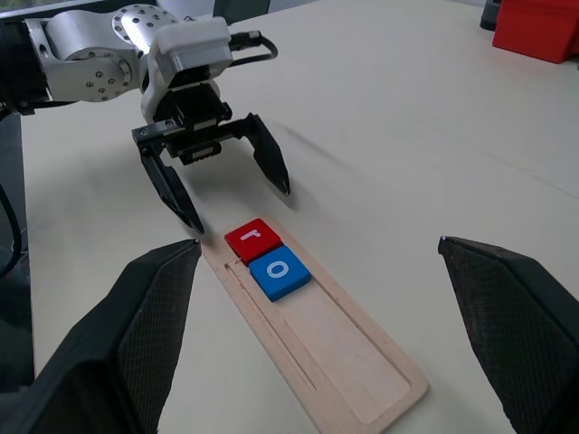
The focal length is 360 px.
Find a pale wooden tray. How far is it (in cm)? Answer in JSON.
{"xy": [355, 382], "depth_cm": 19.0}
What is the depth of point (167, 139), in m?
0.271
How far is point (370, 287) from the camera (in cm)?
23.3
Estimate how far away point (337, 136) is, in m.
0.374
